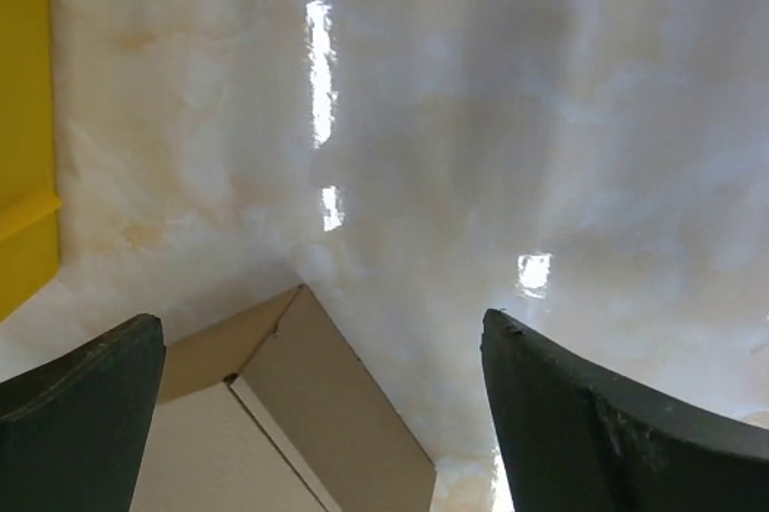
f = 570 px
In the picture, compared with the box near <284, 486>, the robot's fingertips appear higher.
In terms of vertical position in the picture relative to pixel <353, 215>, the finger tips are further down.
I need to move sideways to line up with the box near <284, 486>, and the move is 10 millimetres to the left.
